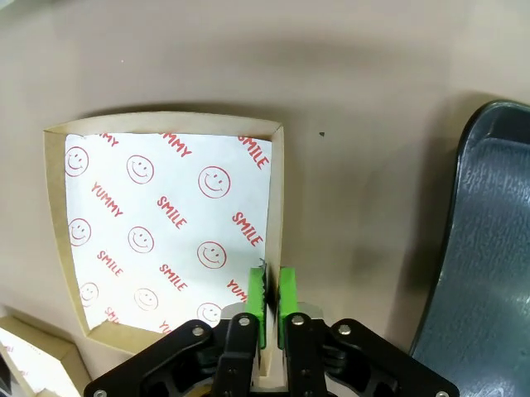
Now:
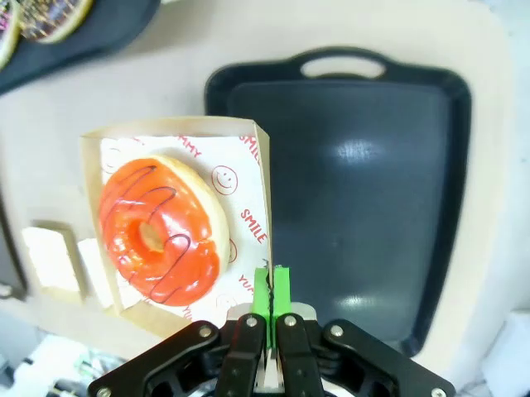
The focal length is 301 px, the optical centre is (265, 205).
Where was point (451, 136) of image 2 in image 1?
out of view
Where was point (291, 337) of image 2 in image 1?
on the gripper
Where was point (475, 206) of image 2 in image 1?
out of view
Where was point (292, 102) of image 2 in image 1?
out of view
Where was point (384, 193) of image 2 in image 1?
out of view
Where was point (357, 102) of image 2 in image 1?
out of view
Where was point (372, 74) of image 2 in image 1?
out of view
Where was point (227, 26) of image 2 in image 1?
[468, 15]
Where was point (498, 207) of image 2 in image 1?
out of view
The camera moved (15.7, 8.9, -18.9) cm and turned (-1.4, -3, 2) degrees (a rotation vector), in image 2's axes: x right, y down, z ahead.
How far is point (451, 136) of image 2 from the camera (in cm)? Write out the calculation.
Match in image 1: out of view, so can't triangulate
Depth by eye ≈ 28.9 cm
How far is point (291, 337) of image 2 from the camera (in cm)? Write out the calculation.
Match in image 1: it moves with the camera, so can't triangulate
Depth by eye ≈ 9.2 cm
